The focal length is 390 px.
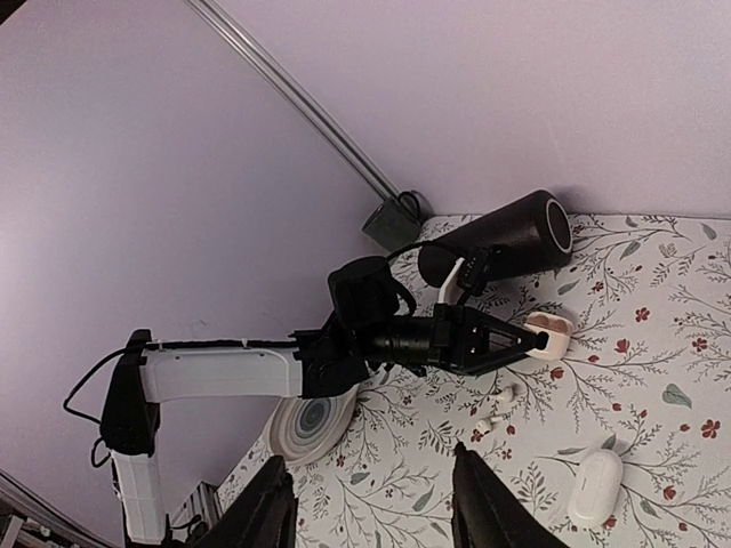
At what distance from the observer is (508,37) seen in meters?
0.34

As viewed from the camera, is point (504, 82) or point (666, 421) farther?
point (504, 82)

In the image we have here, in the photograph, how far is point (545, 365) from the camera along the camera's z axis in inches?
14.86

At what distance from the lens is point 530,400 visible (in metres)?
0.36

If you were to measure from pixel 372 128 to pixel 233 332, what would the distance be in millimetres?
458

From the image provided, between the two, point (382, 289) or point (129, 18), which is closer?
point (382, 289)

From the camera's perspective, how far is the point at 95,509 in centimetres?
57.9

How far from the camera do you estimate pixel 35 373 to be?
1.720 feet

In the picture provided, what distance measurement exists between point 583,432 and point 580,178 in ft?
1.00

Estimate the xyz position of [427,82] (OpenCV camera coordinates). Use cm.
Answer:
(8.2, -25.7, 48.4)

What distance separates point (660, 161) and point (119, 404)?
0.62 metres

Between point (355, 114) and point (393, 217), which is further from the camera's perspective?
point (393, 217)

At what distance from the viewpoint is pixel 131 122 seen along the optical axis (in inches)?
22.57

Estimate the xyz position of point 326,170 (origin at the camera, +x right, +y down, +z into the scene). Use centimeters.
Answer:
(-8.2, -20.3, 76.0)

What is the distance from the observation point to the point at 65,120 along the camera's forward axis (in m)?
0.51

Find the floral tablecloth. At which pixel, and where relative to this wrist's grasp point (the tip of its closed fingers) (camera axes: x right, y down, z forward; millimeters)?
(651,343), offset (268, 15, 205)

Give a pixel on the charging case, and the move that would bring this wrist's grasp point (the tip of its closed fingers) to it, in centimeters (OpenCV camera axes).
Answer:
[552,335], offset (18.4, 1.1, 26.4)

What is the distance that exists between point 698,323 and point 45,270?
913 millimetres

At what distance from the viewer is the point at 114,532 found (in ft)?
1.96

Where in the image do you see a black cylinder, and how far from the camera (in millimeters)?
(503,234), 430 millimeters
